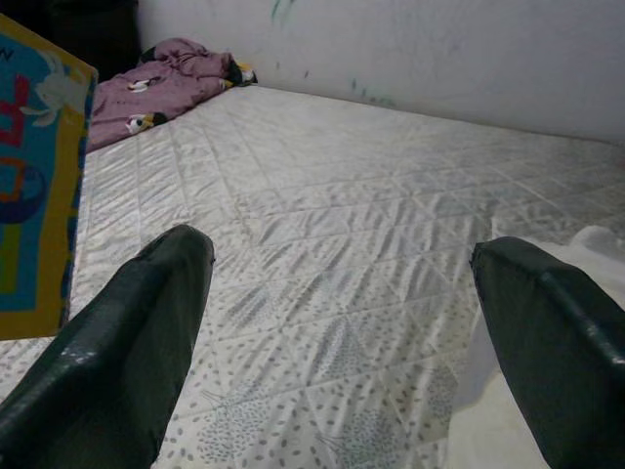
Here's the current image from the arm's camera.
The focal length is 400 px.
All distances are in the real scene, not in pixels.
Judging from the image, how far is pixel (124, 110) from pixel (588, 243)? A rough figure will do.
1179mm.
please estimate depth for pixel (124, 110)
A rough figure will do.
1169mm.
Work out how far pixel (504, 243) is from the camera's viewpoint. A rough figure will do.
93mm.
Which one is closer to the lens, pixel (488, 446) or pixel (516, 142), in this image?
Pixel (488, 446).
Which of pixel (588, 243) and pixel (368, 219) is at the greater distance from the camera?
Pixel (368, 219).
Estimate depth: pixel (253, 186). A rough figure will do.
871mm.
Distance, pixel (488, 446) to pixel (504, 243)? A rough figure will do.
291mm.
